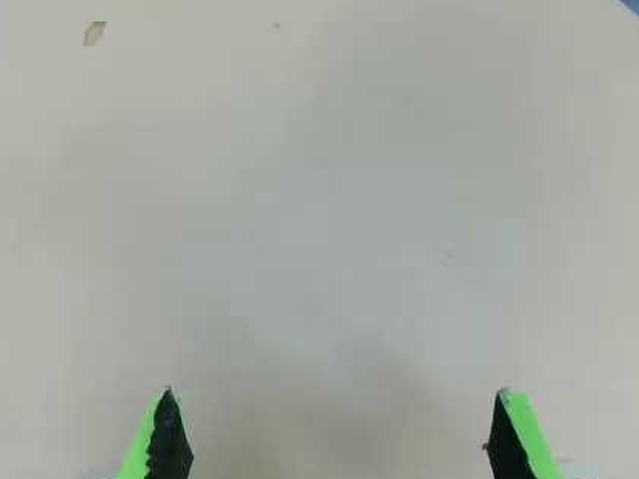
From the surface at (x=432, y=217) to the table located at (x=298, y=155) it is 7.2 cm.
The actual distance between the surface at (x=249, y=45) and the surface at (x=226, y=399) is close to 17.6 cm.
Straight-line distance, the surface at (x=189, y=166) to the surface at (x=189, y=206): 2.0 cm.
From where the picture was taken, the table located at (x=298, y=155) is about 26.7 cm away.
The camera's distance to the surface at (x=189, y=166) comes out to 25.9 cm.
